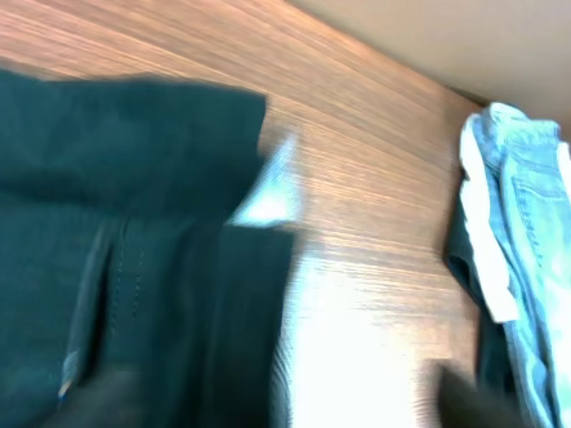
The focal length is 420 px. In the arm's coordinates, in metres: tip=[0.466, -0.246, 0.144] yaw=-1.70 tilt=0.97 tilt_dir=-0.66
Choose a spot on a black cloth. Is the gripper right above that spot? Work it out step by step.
Black cloth: at (61, 187)
Spot straight below the gripper: (102, 377)
Offset right in the image ≈ -0.035 m
Offset up in the image ≈ 0.092 m
Image right, in the arm's axes = (cos(yaw), sin(yaw)) = (cos(-1.70), sin(-1.70)) = (-0.129, -0.992)
Image up, in the arm's axes = (-sin(yaw), cos(yaw)) = (0.992, -0.129)
Move = offset right * image right + offset up * image up = -0.035 * (-0.129, -0.992) + 0.092 * (0.992, -0.129) = (0.096, 0.023) m
Target = tip + move = (0.466, -0.246) + (0.096, 0.023) = (0.562, -0.223) m
Distance to move = sqrt(0.096^2 + 0.023^2) = 0.099 m
Lined up (within 0.02 m)? 0.099 >= 0.02, so no
